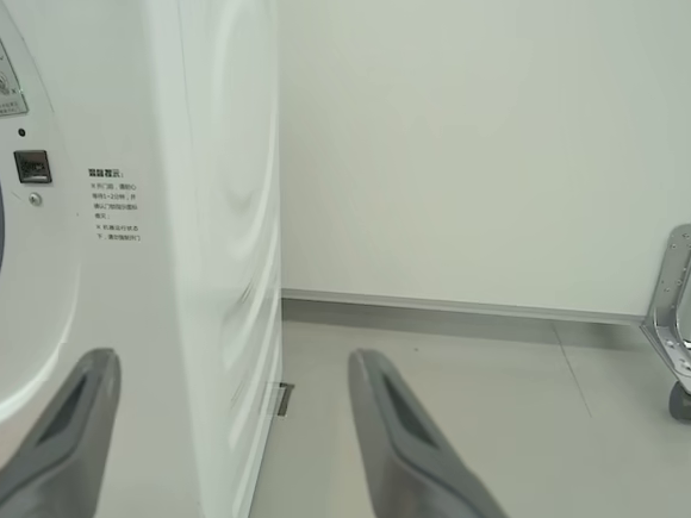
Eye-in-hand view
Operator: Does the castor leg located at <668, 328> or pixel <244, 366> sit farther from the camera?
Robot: The farther one is the castor leg located at <668, 328>.
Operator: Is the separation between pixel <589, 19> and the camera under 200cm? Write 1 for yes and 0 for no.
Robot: 1
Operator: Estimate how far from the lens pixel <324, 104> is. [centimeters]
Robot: The camera is 95.8cm from pixel <324, 104>.
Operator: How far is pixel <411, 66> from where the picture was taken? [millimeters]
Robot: Around 936mm.
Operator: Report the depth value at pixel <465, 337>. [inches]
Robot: The camera is 44.7in from pixel <465, 337>.
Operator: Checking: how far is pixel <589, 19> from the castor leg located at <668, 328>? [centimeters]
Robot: 49.5cm
